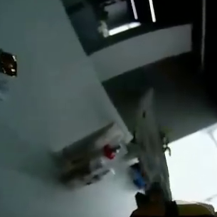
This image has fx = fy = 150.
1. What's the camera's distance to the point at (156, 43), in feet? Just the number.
8.8
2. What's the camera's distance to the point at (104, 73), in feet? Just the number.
10.1
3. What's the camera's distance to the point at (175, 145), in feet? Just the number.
7.8
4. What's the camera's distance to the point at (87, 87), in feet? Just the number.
2.9
